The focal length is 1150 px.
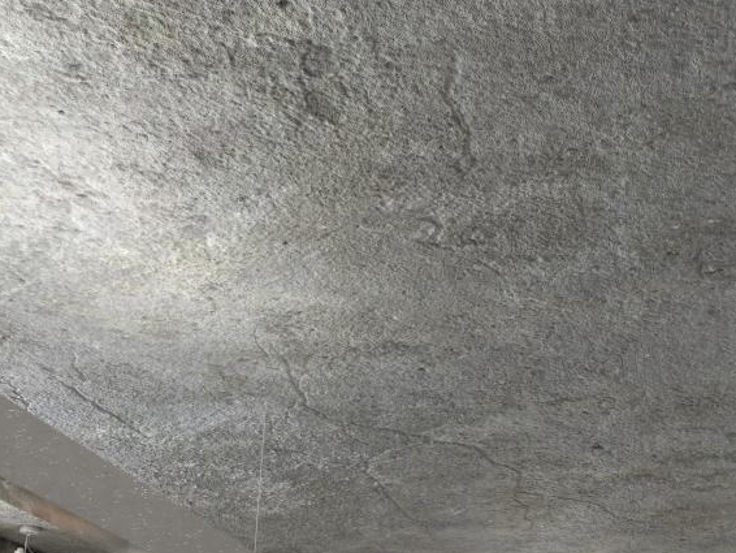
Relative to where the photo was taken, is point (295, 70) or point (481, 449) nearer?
point (295, 70)

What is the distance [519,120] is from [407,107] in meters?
0.17

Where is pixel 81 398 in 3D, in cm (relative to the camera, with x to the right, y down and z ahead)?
(-72, 31, 296)

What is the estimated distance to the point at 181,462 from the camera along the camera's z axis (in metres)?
3.46

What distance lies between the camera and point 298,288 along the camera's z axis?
2.32 metres

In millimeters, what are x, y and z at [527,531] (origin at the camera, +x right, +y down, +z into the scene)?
(577, 922, 4145)

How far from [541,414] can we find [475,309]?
0.69 metres

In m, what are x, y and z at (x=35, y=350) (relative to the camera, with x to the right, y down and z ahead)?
(-0.75, 0.17, 2.67)

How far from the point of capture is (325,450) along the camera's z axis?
3.31m

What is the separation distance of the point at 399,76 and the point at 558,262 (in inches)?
26.0

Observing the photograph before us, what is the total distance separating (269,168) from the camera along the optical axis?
1.90 meters

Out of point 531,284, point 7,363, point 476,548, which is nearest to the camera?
point 531,284

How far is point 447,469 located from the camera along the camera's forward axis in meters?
3.45

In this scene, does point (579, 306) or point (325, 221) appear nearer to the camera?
point (325, 221)

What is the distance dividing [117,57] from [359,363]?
1203 millimetres

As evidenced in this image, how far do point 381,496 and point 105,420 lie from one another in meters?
1.02

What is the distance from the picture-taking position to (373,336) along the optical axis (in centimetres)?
253

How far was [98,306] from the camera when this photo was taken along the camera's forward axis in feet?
7.98

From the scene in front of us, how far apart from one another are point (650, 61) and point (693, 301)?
0.84 meters

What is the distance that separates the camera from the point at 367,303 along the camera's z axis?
2.38 m

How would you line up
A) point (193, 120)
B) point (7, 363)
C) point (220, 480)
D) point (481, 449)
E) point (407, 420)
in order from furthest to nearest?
point (220, 480) > point (481, 449) > point (407, 420) > point (7, 363) > point (193, 120)

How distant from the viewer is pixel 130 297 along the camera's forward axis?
2387 millimetres

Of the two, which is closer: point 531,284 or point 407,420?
point 531,284
